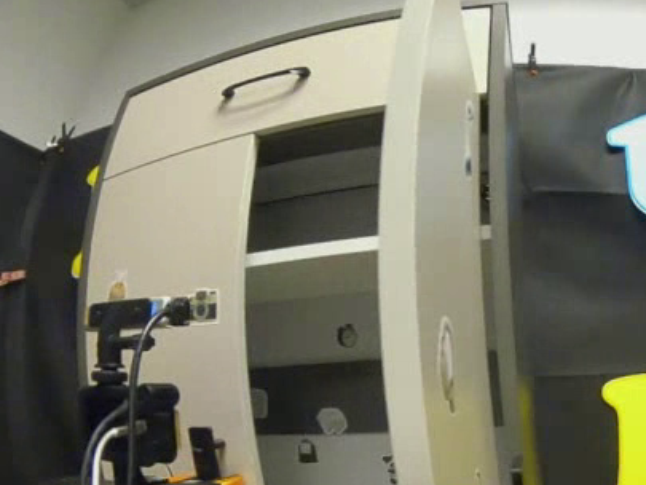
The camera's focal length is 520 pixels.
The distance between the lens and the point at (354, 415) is 27.3 inches.
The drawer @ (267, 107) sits 21.3 inches from the camera.
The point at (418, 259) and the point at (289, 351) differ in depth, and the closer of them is the point at (418, 259).
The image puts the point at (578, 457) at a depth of 26.5 inches.
